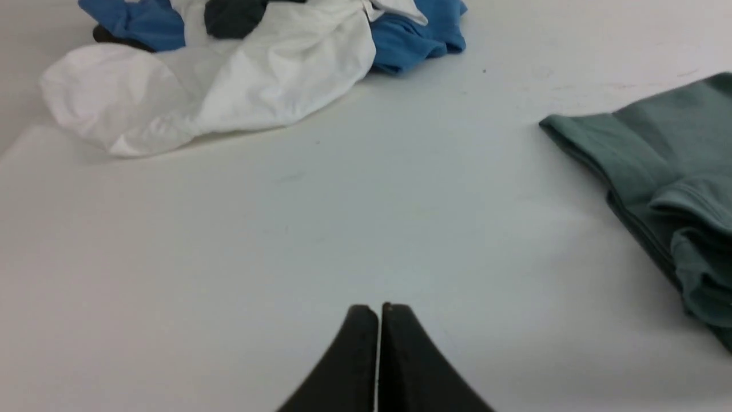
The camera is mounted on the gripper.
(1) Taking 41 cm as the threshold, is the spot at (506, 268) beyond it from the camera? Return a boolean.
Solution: false
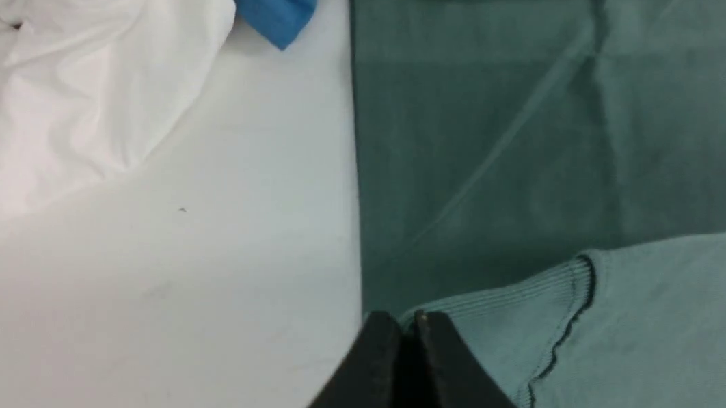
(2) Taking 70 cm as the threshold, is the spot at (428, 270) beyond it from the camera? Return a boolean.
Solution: false
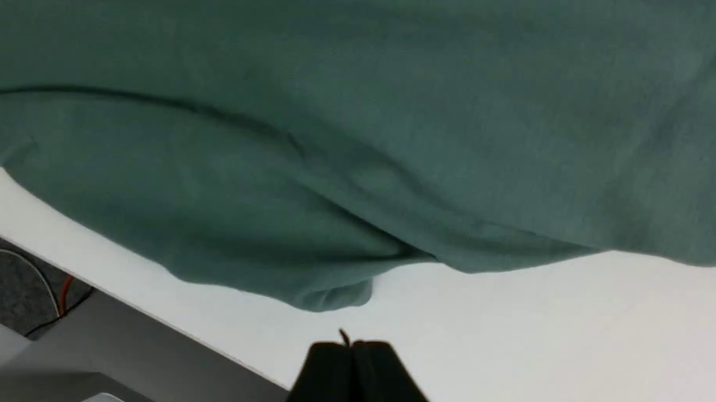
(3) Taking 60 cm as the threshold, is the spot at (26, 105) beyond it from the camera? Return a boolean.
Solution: false
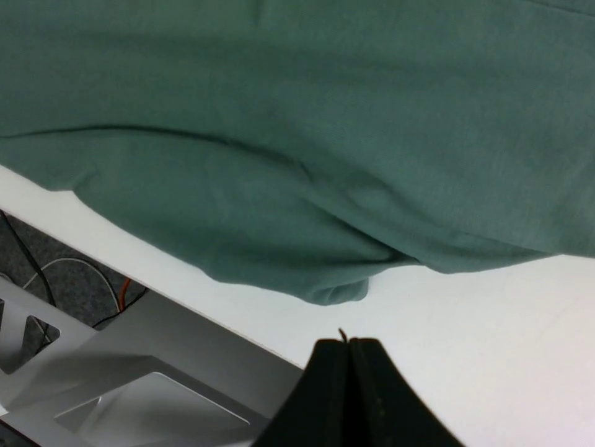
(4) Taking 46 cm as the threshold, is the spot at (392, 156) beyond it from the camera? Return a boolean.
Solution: false
